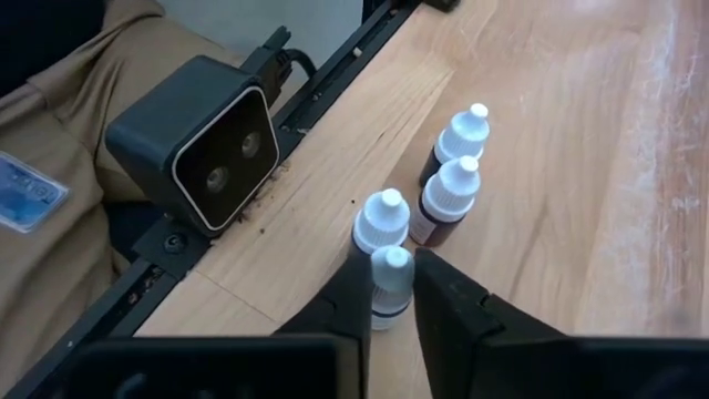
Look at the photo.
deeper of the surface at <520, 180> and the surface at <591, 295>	the surface at <520, 180>
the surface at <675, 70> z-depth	226 millimetres
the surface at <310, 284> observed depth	138 millimetres
